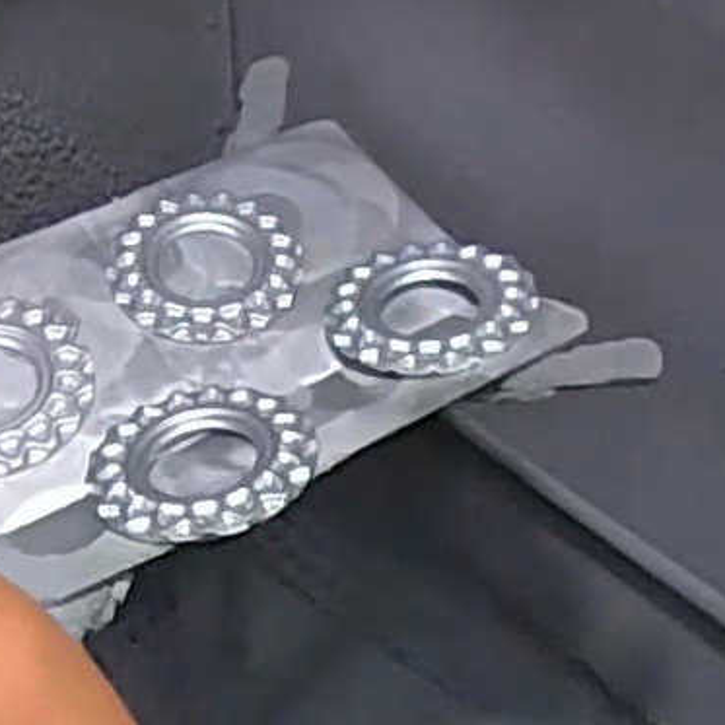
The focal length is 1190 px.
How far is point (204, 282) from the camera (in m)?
1.03
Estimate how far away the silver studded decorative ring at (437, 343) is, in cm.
96.7
